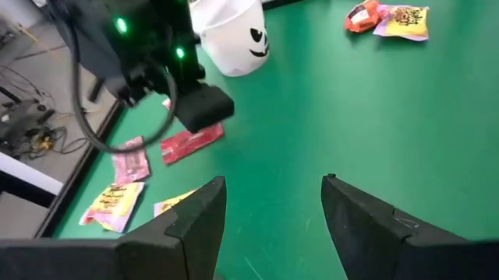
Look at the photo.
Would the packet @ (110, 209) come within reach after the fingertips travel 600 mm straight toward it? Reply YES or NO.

YES

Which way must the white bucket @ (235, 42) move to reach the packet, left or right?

Left

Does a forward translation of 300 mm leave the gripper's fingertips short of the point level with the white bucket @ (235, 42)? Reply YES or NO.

YES

